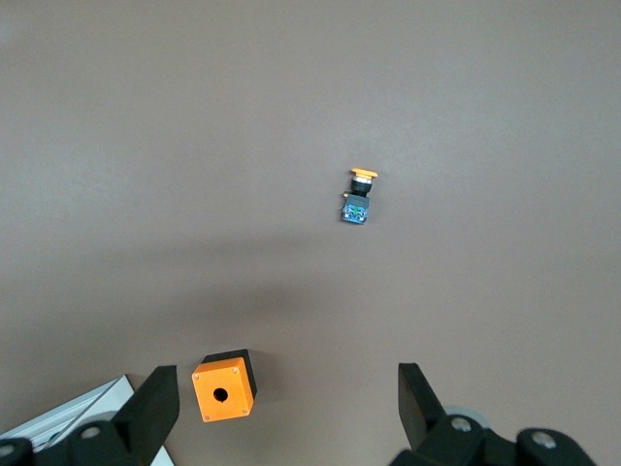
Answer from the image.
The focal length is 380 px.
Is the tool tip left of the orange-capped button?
yes
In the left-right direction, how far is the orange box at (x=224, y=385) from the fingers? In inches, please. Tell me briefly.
For the orange box: 4.5 inches to the left.
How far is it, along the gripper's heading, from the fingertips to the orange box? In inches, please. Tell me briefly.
Close to 14.4 inches.
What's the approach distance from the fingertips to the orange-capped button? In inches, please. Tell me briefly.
Estimated 14.9 inches.
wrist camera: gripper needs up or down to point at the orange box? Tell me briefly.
The answer is down.
